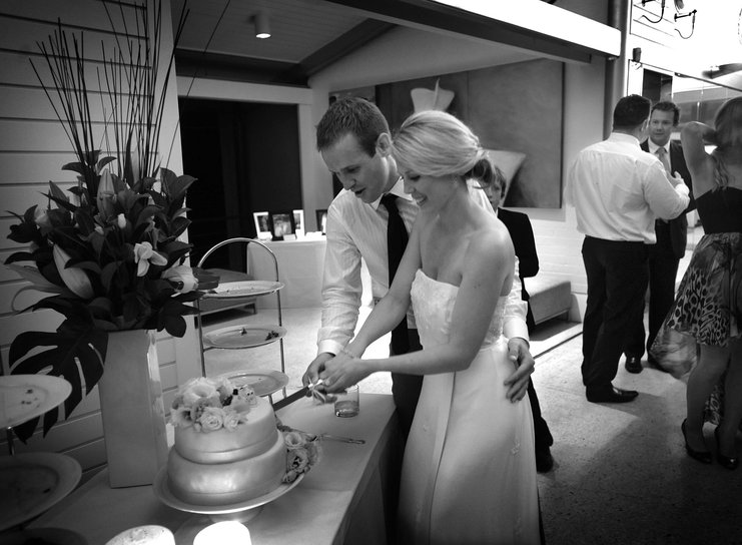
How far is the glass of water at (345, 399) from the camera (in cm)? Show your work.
Edges: (350, 387), (350, 417)
True size ≈ 8.6 cm
Size in pixels = 417 - 387 = 30 px
Focal length ≈ 580 px
Depth = focal length · true size / size in pixels = 580 · 8.6 / 30 = 166.3 cm
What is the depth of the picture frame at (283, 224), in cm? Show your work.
Edges: (282, 211), (282, 240)
True size ≈ 31.0 cm
Size in pixels = 240 - 211 = 29 px
Depth = focal length · true size / size in pixels = 580 · 31.0 / 29 = 620.0 cm
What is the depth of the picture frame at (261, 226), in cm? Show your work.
Edges: (260, 211), (264, 240)
True size ≈ 30.3 cm
Size in pixels = √((264 - 260)² + (240 - 211)²) = 29 px
Depth = focal length · true size / size in pixels = 580 · 30.3 / 29 = 606.0 cm
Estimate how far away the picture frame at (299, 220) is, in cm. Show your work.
Edges: (298, 209), (300, 235)
True size ≈ 28.0 cm
Size in pixels = √((300 - 298)² + (235 - 209)²) = 26 px
Depth = focal length · true size / size in pixels = 580 · 28.0 / 26 = 624.6 cm
